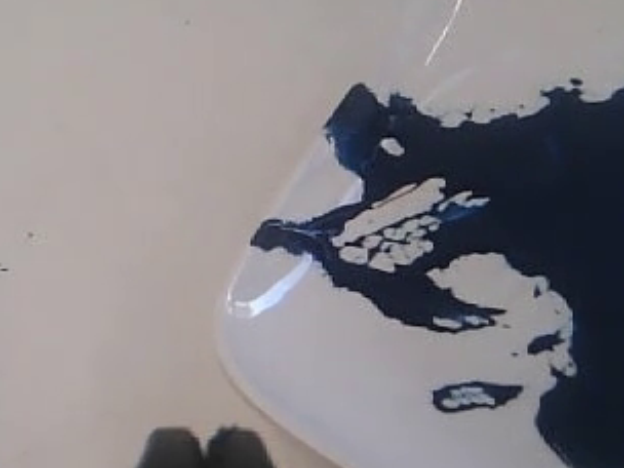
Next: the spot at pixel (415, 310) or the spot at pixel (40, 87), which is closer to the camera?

The spot at pixel (415, 310).

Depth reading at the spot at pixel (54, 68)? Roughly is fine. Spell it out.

Thirty-nine centimetres.

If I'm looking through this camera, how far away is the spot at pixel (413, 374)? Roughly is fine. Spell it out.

Twenty-eight centimetres.

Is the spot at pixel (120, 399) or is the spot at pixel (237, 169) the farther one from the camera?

The spot at pixel (237, 169).

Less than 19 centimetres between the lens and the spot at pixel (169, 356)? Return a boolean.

False

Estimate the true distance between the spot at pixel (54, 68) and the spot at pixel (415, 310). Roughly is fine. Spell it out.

Eighteen centimetres.

